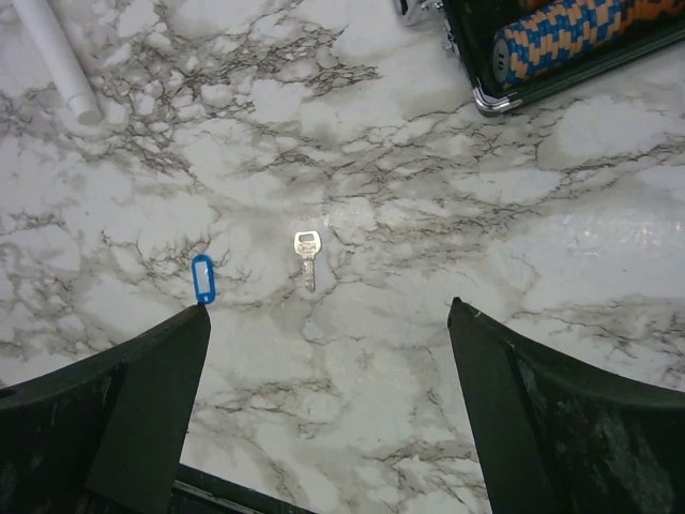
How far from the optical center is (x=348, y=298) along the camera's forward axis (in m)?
0.35

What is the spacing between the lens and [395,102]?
0.34 m

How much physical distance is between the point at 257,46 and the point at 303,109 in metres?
0.08

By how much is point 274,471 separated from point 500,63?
0.38 metres

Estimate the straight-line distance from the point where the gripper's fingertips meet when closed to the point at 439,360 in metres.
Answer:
0.20

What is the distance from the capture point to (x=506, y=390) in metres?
0.10

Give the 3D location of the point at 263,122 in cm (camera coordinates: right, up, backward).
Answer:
(-7.5, 12.6, -38.8)

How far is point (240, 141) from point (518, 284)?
276 millimetres

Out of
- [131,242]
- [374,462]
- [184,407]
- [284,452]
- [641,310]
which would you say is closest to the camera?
[184,407]

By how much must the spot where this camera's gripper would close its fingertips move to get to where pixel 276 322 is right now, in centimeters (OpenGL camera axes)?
(-5.6, -3.7, -23.0)

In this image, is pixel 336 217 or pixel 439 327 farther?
pixel 336 217

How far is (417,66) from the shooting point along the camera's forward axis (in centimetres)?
33.7

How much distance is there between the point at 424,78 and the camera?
335 millimetres

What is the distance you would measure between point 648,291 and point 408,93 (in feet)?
0.74

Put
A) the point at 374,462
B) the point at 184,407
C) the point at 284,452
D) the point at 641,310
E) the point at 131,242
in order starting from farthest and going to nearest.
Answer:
the point at 131,242 > the point at 284,452 > the point at 374,462 > the point at 641,310 > the point at 184,407

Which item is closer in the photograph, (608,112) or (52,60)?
(608,112)

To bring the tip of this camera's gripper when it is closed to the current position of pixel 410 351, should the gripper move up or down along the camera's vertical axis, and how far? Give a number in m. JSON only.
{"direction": "down", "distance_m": 0.054}

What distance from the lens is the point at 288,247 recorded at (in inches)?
14.80

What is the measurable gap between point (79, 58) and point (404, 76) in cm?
38.9

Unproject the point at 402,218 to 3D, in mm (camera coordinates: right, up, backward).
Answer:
(46, 32, -339)

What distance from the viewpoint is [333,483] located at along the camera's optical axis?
356 millimetres

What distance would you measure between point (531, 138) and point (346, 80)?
6.27 inches

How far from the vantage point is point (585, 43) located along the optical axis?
0.852 feet

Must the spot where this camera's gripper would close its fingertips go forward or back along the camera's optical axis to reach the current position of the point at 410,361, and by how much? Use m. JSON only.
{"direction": "forward", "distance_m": 0.185}

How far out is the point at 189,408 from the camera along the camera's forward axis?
130 mm

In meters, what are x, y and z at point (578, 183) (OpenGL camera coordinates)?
(0.164, 0.053, -0.294)

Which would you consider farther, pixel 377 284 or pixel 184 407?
pixel 377 284
